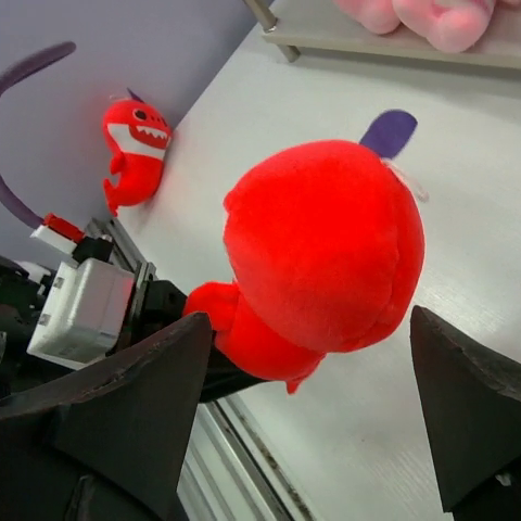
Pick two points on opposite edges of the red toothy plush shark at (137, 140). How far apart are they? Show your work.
Actual size: about 19.5 cm
Edge pixels: (137, 97), (137, 204)
Apparent size = 204 - 97 = 107 px
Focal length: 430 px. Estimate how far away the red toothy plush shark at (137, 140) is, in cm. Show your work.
Distance = focal length * actual size / apparent size = 430 * 19.5 / 107 = 78.4 cm
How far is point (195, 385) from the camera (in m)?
0.132
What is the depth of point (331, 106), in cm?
62.0
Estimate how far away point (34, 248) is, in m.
0.824
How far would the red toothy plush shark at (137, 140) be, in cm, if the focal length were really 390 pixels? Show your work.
Distance = focal length * actual size / apparent size = 390 * 19.5 / 107 = 71.1 cm
